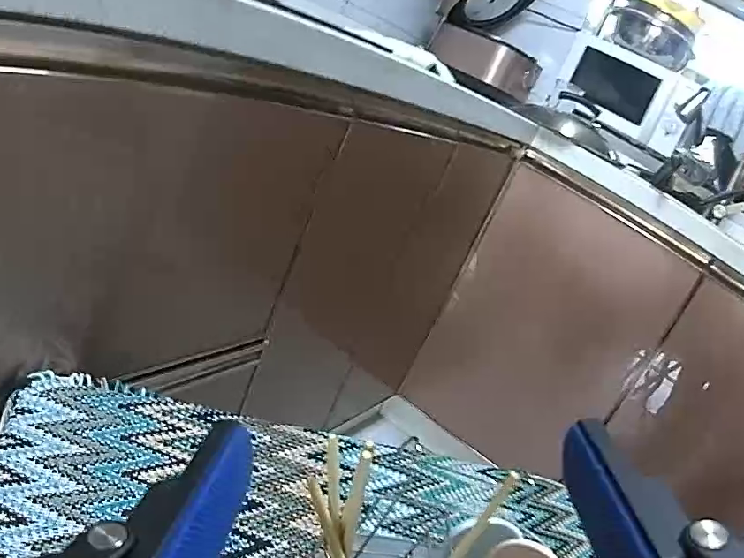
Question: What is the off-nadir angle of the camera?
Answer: 66 degrees

